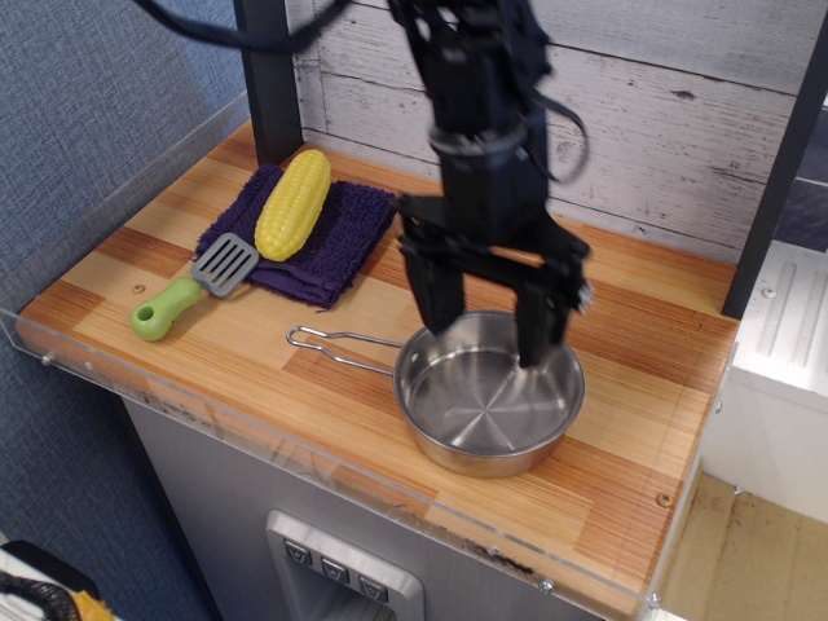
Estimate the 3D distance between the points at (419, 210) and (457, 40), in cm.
8.3
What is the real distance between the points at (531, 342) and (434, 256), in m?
0.063
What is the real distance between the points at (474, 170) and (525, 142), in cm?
2.8
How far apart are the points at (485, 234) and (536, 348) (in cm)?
5.7
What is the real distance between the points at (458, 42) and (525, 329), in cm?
12.5
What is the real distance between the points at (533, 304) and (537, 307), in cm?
0.2
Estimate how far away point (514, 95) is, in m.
0.307
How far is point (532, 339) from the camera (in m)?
0.351
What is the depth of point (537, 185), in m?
0.350
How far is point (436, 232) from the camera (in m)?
0.378
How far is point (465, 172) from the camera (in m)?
0.325
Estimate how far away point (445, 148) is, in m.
0.312
